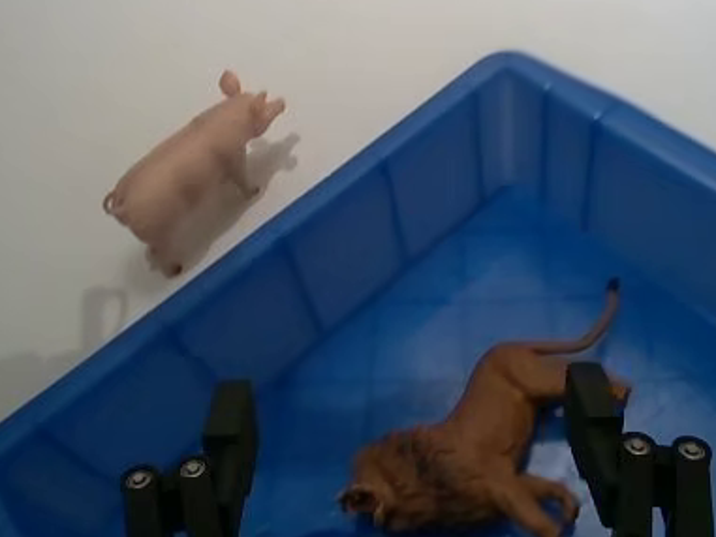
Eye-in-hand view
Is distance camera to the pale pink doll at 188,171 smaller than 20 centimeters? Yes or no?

no

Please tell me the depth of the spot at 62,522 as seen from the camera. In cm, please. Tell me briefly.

Somewhere near 24.8 centimeters.

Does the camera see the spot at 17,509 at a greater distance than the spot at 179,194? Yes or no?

no

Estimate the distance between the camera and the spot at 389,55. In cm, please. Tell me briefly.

The spot at 389,55 sits about 39.9 centimeters away.

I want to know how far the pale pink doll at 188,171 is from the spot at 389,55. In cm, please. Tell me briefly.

My estimate is 14.2 centimeters.

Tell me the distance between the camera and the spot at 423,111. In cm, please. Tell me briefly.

It's about 27.2 centimeters away.

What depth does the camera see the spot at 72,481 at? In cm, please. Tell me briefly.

The depth is 24.8 centimeters.

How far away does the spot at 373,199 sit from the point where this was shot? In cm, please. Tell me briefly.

That's 27.4 centimeters.

